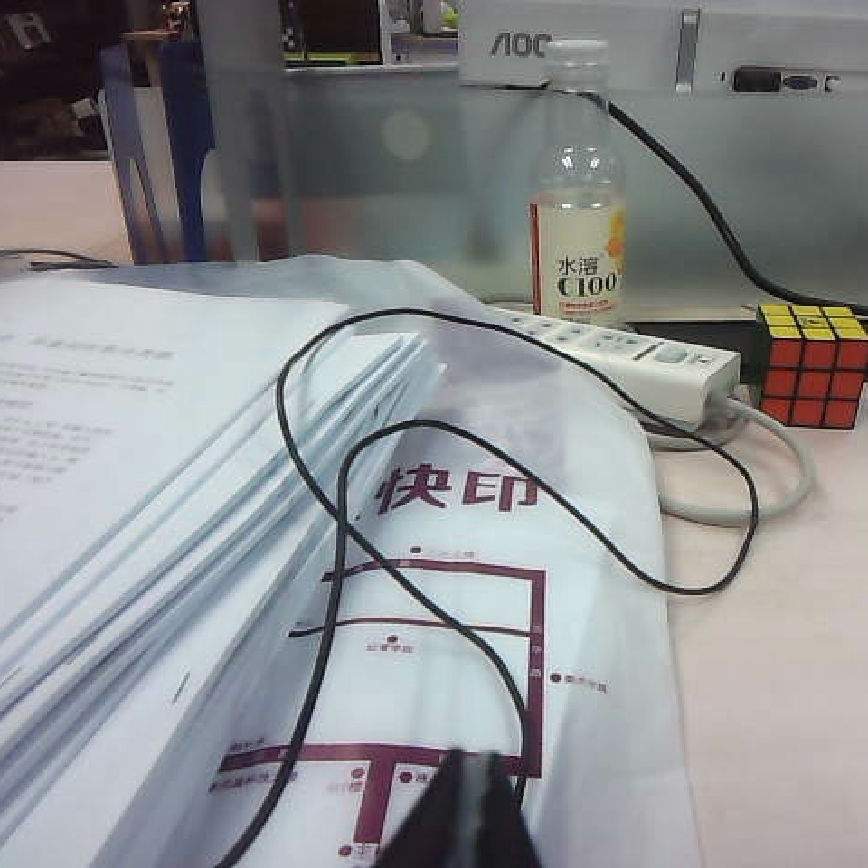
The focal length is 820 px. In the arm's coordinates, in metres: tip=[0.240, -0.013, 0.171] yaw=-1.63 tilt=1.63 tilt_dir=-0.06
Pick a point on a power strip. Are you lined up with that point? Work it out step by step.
Power strip: pixel (673, 378)
Where the gripper would land if it went straight down: below the image
Error right in the image ≈ 0.071 m
Error up in the image ≈ 0.360 m
Image right, in the arm's axes = (cos(yaw), sin(yaw)) = (cos(-1.63), sin(-1.63)) = (-0.059, -0.998)
Image up, in the arm's axes = (-sin(yaw), cos(yaw)) = (0.998, -0.059)
Move = error right * image right + error up * image up = 0.071 * (-0.059, -0.998) + 0.360 * (0.998, -0.059) = (0.355, -0.092) m
Goal = tip + move = (0.240, -0.013) + (0.355, -0.092) = (0.595, -0.105) m
Length of the move = sqrt(0.355^2 + (-0.092)^2) = 0.367 m
Lined up (within 0.02 m)? 0.367 >= 0.02, so no
